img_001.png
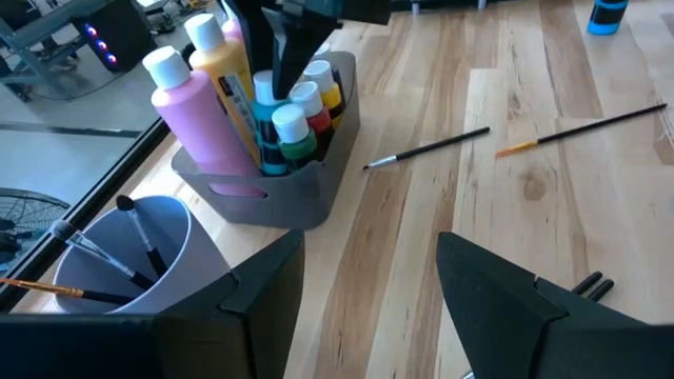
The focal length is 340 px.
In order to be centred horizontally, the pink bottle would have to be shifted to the right.
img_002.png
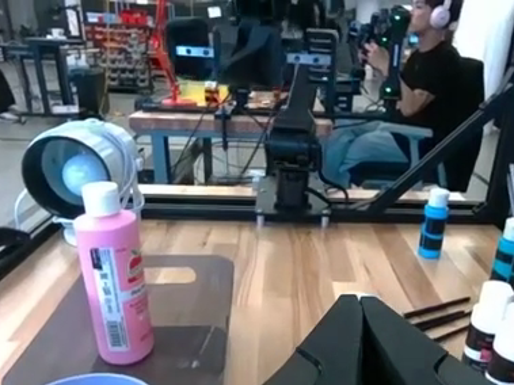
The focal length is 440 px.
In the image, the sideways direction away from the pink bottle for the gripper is right.
